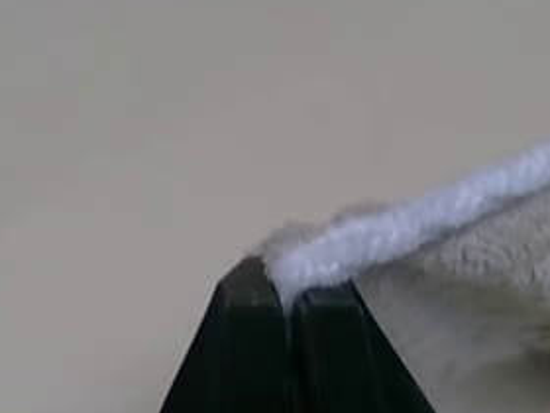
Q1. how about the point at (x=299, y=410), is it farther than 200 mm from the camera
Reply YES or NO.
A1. NO

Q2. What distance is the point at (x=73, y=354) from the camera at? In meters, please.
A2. 0.263 m

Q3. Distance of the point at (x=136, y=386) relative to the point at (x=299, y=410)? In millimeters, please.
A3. 177 mm

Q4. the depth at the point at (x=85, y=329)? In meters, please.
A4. 0.268 m

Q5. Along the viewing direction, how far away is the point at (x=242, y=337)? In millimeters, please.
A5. 94 mm

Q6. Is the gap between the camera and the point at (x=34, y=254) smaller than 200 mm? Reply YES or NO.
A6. NO

